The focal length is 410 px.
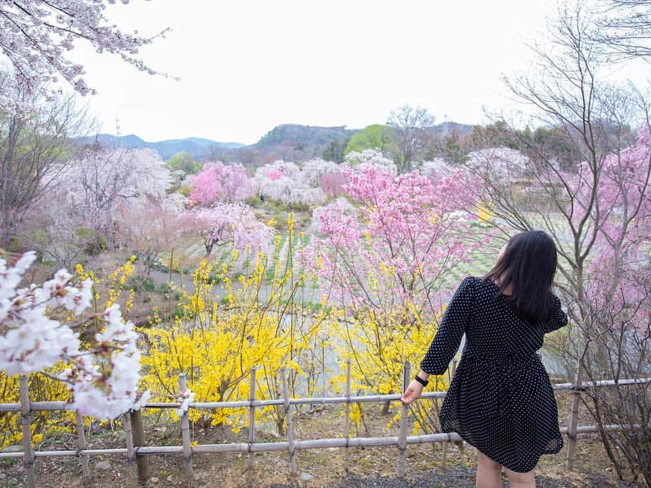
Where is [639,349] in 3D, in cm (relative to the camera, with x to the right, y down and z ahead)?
(163, 55, 218)

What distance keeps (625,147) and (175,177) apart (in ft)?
88.3

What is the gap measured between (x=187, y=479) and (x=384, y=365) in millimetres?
1691

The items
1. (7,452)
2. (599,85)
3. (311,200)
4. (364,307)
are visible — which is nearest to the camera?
(7,452)

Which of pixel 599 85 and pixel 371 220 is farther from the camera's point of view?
pixel 371 220

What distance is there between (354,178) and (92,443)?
4.40 meters

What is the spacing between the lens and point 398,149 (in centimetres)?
2689

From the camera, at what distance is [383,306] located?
436 centimetres

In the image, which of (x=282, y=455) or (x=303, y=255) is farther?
(x=303, y=255)

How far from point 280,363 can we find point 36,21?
2.64 metres

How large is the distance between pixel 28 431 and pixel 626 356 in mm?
3081

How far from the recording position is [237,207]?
1259cm

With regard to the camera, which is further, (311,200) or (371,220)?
(311,200)

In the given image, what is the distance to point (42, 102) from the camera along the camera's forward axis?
301 inches

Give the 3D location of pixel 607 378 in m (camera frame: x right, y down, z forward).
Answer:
(1.56, 0.74, 2.32)

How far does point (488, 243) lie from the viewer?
208 inches

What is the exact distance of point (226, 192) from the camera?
62.7 feet

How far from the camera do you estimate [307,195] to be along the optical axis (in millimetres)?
22274

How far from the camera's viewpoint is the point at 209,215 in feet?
38.8

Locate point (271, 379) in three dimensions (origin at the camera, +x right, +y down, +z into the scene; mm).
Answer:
(-455, 1144, 3427)

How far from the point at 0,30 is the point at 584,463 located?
176 inches

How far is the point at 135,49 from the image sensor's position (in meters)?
2.96

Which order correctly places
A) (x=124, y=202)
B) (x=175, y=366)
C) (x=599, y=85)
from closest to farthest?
1. (x=175, y=366)
2. (x=599, y=85)
3. (x=124, y=202)
